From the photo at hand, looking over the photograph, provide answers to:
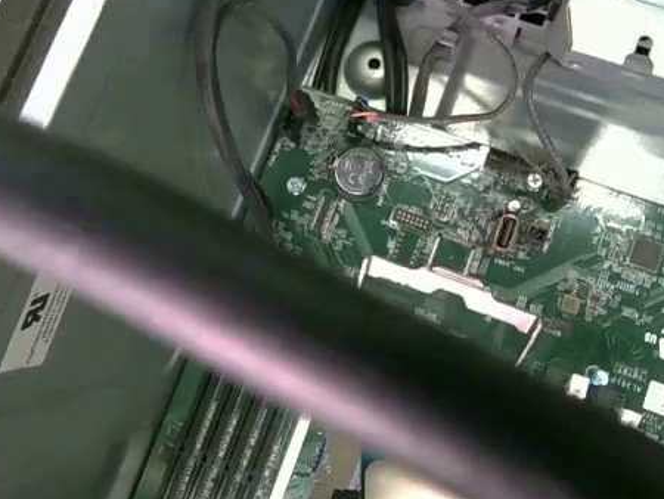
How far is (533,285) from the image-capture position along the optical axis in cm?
23.6

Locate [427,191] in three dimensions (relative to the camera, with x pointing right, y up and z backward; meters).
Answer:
(0.041, 0.025, -0.246)

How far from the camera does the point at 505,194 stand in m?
0.242

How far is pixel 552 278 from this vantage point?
235 mm

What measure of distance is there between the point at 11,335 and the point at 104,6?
7.8cm

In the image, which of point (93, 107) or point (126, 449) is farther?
point (126, 449)

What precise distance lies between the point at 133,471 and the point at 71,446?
6.2 cm

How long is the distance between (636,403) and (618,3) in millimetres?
152

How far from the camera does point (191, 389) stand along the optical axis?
246mm

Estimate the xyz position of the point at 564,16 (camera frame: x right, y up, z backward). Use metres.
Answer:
(0.069, 0.069, -0.168)

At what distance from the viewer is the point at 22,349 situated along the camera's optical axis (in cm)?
14.5

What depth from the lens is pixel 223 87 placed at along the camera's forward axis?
0.647 ft

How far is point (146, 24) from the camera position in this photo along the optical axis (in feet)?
0.465

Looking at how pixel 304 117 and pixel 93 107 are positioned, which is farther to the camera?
pixel 304 117

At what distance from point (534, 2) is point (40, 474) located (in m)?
0.241

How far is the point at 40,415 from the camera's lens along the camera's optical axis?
165mm

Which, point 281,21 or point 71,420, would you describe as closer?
point 71,420

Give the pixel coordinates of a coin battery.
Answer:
(359, 171)
